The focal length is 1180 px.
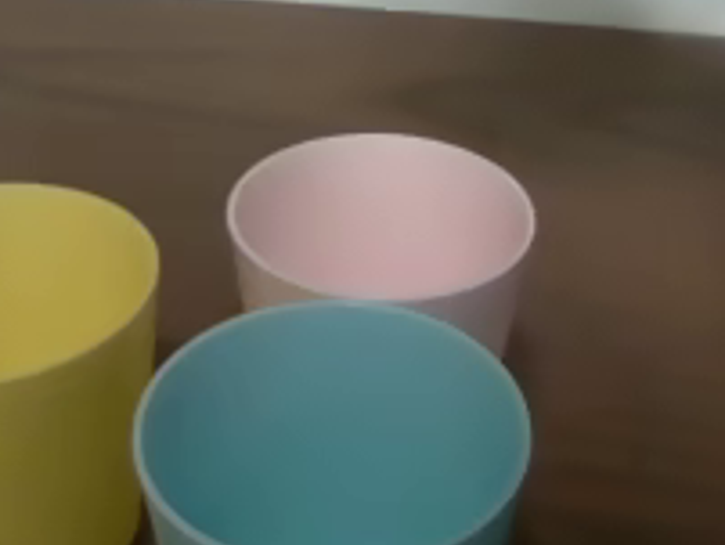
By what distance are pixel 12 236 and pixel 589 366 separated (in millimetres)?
178

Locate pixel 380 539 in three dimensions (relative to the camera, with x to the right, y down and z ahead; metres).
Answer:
(0.005, 0.065, 0.295)

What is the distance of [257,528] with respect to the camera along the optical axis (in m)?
0.28

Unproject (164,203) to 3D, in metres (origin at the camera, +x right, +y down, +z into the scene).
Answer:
(-0.073, -0.026, 0.451)

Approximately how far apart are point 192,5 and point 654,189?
0.27 meters

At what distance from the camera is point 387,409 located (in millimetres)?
278

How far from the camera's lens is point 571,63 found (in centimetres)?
55.9

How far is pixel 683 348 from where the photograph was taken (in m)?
0.38

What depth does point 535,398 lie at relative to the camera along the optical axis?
14.39 inches

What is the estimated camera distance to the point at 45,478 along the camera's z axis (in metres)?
0.28

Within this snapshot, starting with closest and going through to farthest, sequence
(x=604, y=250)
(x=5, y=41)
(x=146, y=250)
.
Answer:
1. (x=146, y=250)
2. (x=604, y=250)
3. (x=5, y=41)

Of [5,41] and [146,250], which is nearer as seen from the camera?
[146,250]

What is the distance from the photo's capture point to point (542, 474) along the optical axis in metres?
0.34

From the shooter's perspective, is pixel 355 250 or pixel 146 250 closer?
pixel 146 250

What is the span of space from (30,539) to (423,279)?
0.14 m

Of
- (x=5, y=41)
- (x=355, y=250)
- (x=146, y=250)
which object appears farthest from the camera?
(x=5, y=41)

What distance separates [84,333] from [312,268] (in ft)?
0.24

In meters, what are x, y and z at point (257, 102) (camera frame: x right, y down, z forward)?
(-0.044, -0.074, 0.517)

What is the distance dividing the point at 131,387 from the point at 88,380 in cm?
1.7

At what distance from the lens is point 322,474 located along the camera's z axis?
0.944ft

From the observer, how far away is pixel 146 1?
601 mm

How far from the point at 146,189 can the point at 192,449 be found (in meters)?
0.22

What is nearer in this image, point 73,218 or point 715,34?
point 73,218
